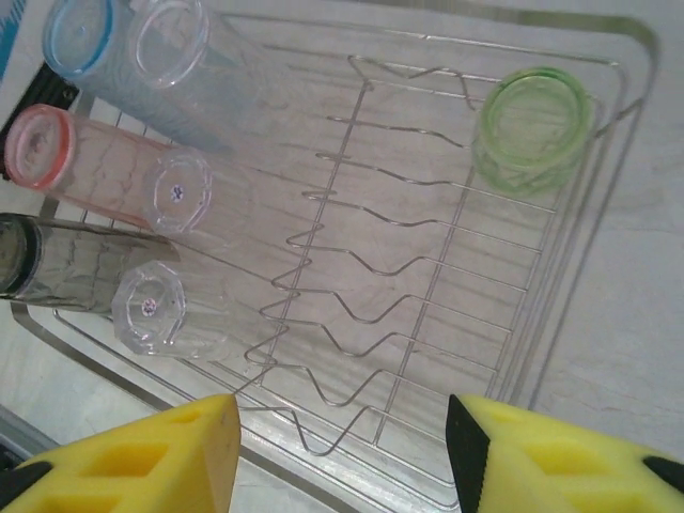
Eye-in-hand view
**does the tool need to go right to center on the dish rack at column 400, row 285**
yes

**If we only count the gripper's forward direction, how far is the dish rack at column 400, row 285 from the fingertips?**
Close to 23.6 centimeters.

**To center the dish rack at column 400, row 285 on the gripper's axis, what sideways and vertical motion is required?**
Move 5.0 centimeters right and 10.3 centimeters down.

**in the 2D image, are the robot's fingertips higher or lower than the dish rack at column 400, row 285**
The robot's fingertips are lower in the 2D image.

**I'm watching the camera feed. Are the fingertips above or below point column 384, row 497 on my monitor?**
In the 2D image, the fingertips are above point column 384, row 497.

